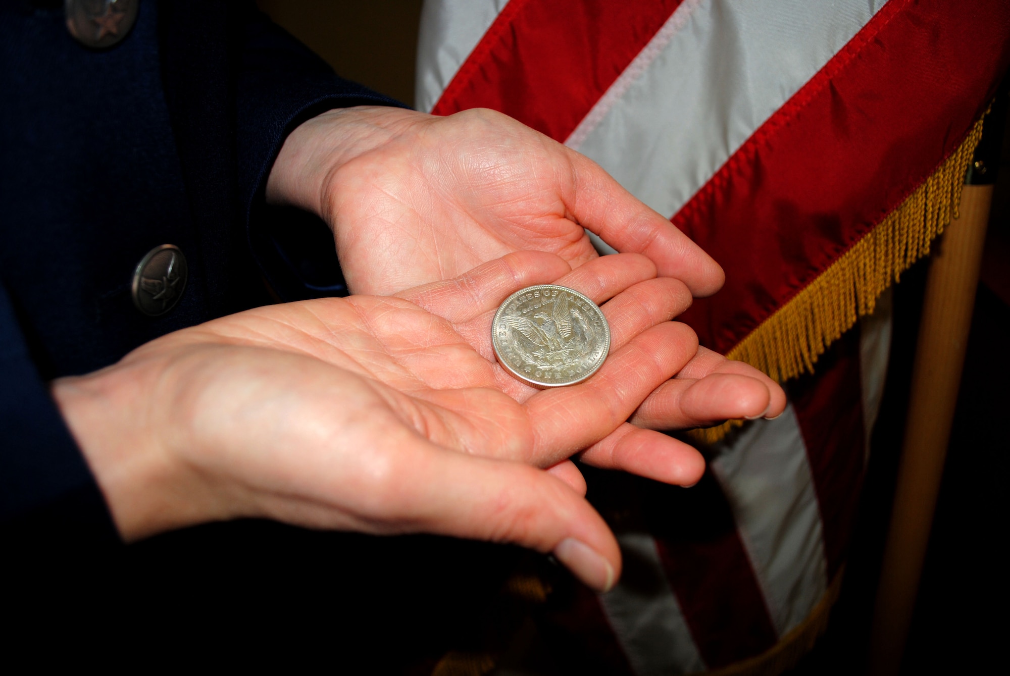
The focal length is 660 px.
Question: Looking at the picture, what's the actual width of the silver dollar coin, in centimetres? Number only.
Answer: 3.8

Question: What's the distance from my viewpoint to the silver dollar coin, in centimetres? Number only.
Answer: 21.2

